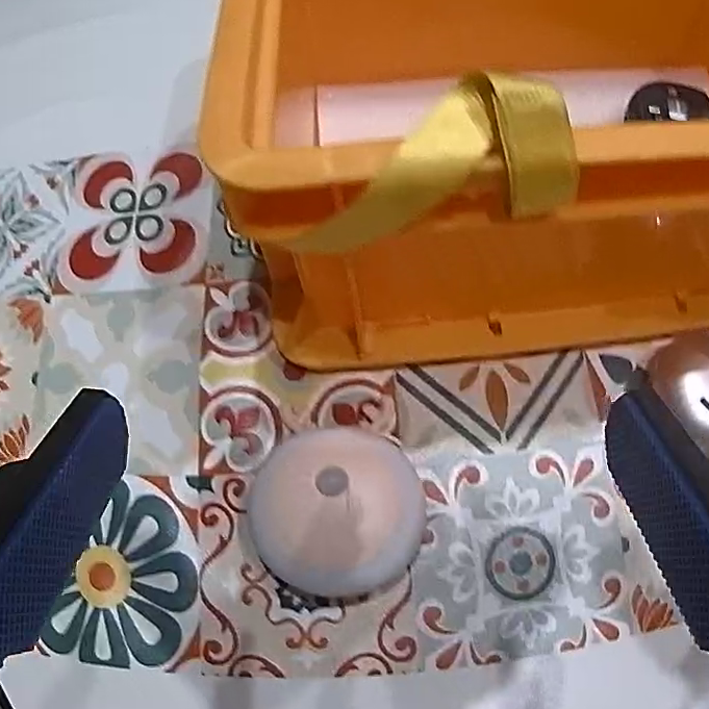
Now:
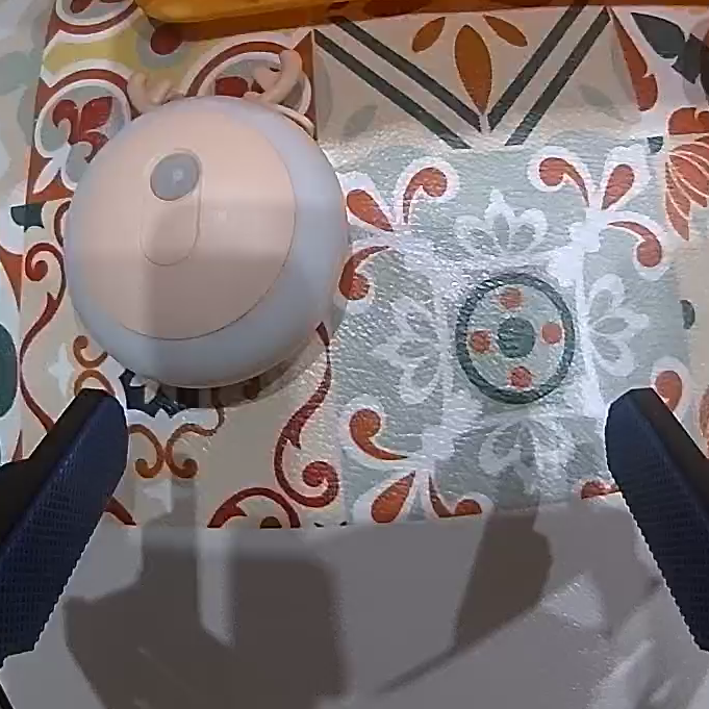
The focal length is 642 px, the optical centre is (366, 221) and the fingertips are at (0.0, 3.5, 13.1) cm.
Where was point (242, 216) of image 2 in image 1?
[372, 506]
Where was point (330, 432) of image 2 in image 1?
[411, 619]
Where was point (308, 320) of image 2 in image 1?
[405, 559]
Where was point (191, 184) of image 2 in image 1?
[342, 487]
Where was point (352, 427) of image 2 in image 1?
[424, 616]
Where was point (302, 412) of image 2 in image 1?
[394, 609]
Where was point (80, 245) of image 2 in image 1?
[261, 515]
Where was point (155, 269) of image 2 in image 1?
[319, 534]
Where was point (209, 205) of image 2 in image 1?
[355, 500]
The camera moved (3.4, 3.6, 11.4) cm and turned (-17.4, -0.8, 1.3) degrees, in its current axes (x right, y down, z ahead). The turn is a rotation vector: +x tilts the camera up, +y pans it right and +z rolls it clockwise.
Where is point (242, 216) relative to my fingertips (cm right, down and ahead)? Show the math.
Match in image 1: (372, 506)
Lens distortion: significant, but it mostly cancels in the depth
Without the rotation = (372, 506) rotated by (17.4, 0.8, -1.3) degrees = (384, 294)
Shift in x = 384 - 242 = 142 px
Pixels from centre = 384 - 366 = 18 px
Depth = (focal length * move right - pixels from centre * move ahead) / shift = (642 * 3.4 - 18 * 11.4) / 142 = (2182.8 - 205.2) / 142 = 1977.6 / 142 = 13.9 cm
Right of the camera = (x - centre x) * depth / focal length = (242 - 366) * 13.9 / 642 = -2.7 cm
Down from the camera = (y - centre y) * depth / focal length = (216 - 221) * 13.9 / 642 = -0.1 cm
Offset = (right, down, depth) - fingertips = (-2.7, -0.1, 13.9) - (0.0, 3.5, 13.1) = (-2.7, -3.6, 0.8) cm
Between the fingers? no
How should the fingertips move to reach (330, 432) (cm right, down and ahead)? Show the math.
Match in image 1: (411, 619)
Lens distortion: too large to triangulate
Depth by eye ~ 15.2 cm
Right of the camera ~ -0.9 cm
Down from the camera ~ 5.2 cm
Offset = (right, down, depth) - fingertips = (-0.9, 5.2, 15.2) - (0.0, 3.5, 13.1) = (-0.9, 1.7, 2.1) cm
Between the fingers? no
